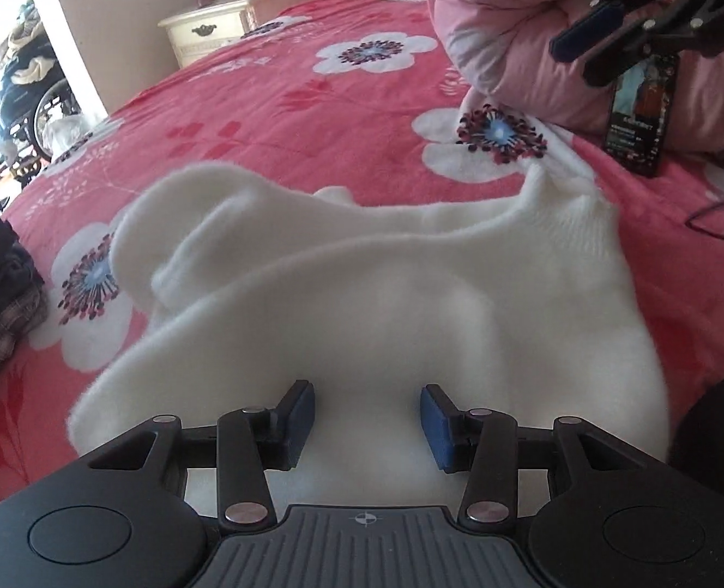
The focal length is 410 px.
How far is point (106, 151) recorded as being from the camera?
1.989ft

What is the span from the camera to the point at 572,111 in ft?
1.318

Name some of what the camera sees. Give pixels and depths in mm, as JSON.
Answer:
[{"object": "red flowered bedspread", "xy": [268, 99], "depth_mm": 609}, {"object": "pink quilt", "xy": [507, 12], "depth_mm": 354}, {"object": "phone", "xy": [638, 115], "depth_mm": 351}, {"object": "white sweater", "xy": [366, 289], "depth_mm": 185}]

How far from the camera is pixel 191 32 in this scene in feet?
4.323

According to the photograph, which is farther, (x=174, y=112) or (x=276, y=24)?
(x=276, y=24)

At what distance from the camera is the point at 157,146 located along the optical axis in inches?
22.68

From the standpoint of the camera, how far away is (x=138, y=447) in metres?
0.076

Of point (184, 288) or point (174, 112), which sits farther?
point (174, 112)

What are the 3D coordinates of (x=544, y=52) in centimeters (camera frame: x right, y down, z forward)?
(20.2, -27.1, 36.5)

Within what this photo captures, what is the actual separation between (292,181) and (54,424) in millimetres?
348

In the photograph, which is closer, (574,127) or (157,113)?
(574,127)

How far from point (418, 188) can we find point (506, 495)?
0.358m

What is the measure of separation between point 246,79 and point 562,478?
2.675 ft

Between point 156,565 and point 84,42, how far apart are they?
76.81 inches

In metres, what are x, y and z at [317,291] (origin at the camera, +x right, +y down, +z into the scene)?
(-0.019, -0.001, 0.175)

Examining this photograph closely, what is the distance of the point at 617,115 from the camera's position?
36.7cm

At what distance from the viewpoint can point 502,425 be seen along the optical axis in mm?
93

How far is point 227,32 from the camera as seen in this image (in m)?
1.262
